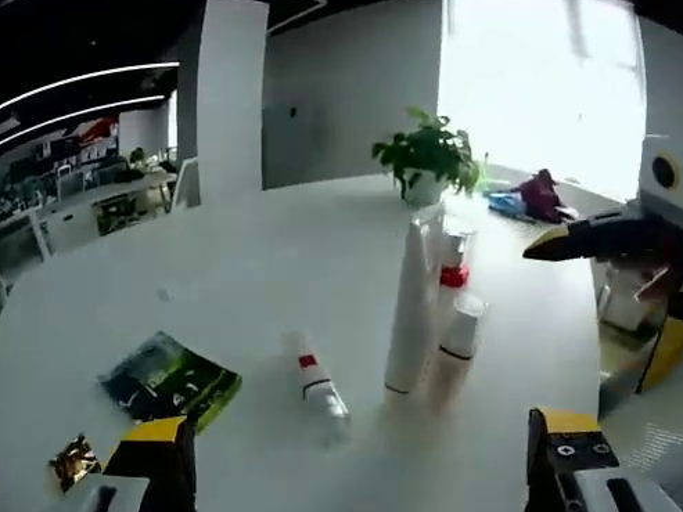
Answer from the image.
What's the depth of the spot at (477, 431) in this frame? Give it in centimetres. 21.3
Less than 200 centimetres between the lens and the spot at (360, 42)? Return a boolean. False
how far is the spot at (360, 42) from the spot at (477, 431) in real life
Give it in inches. 127.0
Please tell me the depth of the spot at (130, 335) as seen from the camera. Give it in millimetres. 322
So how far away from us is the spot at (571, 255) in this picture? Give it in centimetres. 19.2
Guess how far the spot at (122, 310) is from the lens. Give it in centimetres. 37.5
